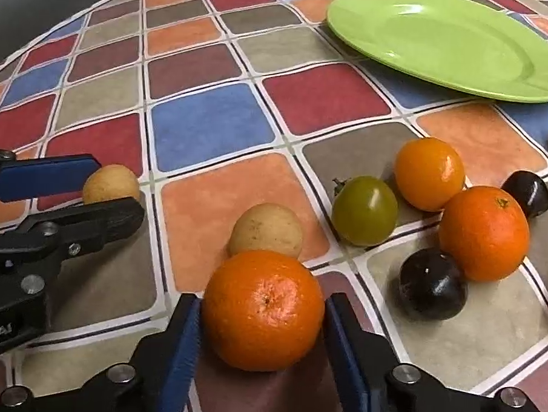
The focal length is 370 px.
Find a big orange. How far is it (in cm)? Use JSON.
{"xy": [430, 174], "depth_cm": 14.7}
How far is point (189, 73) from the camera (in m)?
0.263
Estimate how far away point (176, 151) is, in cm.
20.3
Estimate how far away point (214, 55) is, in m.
0.279
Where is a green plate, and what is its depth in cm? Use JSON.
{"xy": [437, 37], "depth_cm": 28.1}
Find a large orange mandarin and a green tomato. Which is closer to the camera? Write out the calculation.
Large orange mandarin: at (262, 316), depth ~ 10.4 cm
Green tomato: at (366, 207), depth ~ 14.0 cm
Depths: 10.4 < 14.0
Closer to the camera: large orange mandarin
